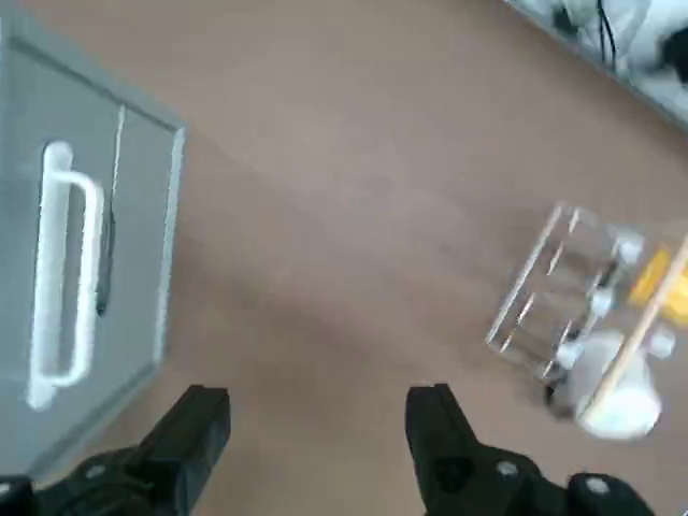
In the comparison between pixel [562, 291] and the white bar handle at [62, 281], the closer to the camera is the white bar handle at [62, 281].
Between pixel [398, 22] and pixel [53, 318], the object deeper in the scene is pixel [398, 22].
The camera sees pixel [359, 367] at a depth of 61.1 centimetres.
